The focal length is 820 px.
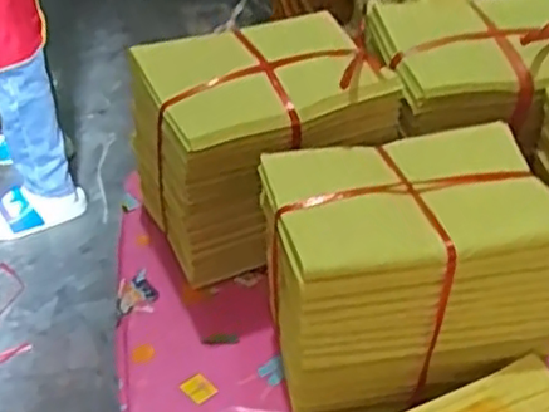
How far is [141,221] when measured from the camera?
66.7cm

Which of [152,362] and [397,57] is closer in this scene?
[152,362]

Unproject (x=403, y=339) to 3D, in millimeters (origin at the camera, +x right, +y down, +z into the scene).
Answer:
(76, 78, 478)

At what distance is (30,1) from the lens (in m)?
1.495

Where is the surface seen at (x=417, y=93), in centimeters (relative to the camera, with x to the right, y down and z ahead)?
(10.1, -7.9, 58.1)

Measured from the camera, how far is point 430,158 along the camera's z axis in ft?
1.771

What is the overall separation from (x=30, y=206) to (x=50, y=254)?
12.0cm

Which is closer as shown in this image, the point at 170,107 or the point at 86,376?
the point at 170,107

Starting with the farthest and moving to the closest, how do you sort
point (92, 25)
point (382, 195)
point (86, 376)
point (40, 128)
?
point (92, 25) > point (40, 128) > point (86, 376) > point (382, 195)

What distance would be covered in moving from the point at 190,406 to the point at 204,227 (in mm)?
123

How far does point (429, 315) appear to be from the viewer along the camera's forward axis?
0.469 meters

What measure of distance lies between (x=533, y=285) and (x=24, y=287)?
1.374 metres

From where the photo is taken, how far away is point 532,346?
0.494m

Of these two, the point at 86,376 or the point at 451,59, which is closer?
the point at 451,59

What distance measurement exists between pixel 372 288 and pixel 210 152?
0.475ft

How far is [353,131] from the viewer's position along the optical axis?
1.877 ft

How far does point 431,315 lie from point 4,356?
1.221m

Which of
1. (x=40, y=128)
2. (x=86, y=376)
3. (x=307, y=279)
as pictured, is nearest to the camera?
(x=307, y=279)

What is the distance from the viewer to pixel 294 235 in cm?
48.7

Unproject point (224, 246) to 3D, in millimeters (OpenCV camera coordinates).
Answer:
(-37, 30, 596)

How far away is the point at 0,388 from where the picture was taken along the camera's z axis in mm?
1464

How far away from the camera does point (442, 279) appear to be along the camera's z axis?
45.3cm

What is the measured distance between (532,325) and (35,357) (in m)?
1.210
